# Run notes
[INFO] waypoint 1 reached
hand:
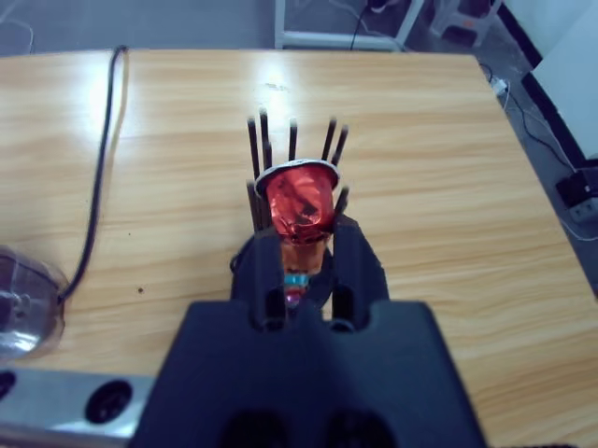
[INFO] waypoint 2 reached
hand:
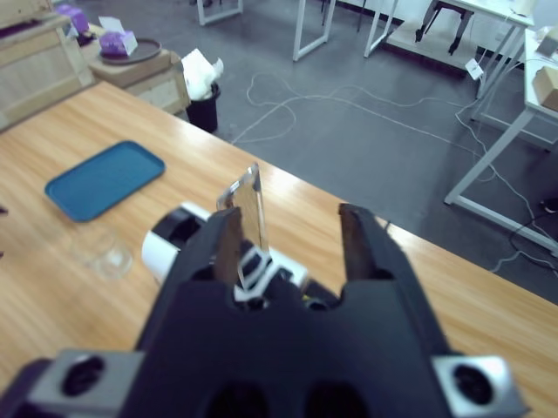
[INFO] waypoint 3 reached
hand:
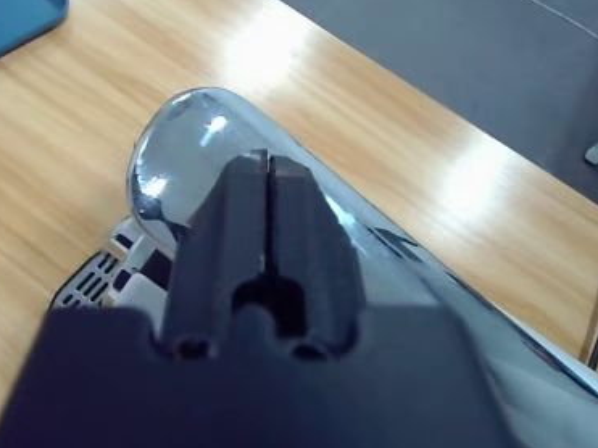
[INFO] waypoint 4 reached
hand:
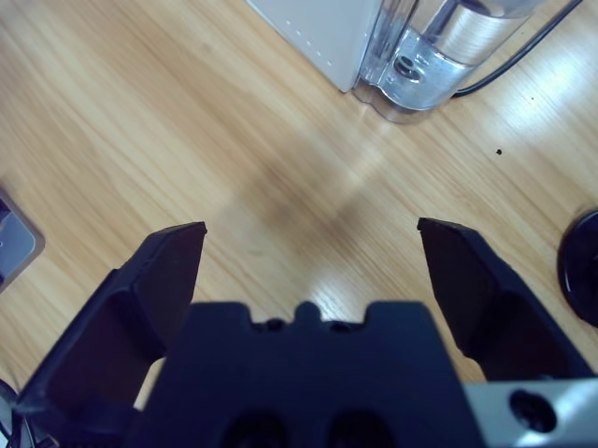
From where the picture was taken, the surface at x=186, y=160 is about 233 millimetres away.
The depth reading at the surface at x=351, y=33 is 181 millimetres.
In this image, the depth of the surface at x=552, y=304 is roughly 240 millimetres.
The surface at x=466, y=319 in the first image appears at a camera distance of 318 millimetres.
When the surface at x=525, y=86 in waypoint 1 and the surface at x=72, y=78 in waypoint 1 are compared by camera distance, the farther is the surface at x=525, y=86 in waypoint 1.
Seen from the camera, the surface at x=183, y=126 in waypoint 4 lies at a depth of 235 millimetres.
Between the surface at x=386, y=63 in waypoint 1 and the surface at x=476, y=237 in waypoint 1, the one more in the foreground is the surface at x=476, y=237 in waypoint 1.
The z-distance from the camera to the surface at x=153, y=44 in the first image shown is 1392 millimetres.
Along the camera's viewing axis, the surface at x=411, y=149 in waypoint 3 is 458 millimetres out.
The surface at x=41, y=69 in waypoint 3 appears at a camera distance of 371 millimetres.
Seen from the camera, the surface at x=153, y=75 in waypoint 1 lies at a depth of 382 millimetres.
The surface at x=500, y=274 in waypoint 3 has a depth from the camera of 427 millimetres.
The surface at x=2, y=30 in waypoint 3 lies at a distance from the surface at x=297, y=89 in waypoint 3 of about 262 millimetres.
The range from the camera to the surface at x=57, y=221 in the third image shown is 326 millimetres.
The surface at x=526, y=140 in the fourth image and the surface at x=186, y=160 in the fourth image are 301 millimetres apart.
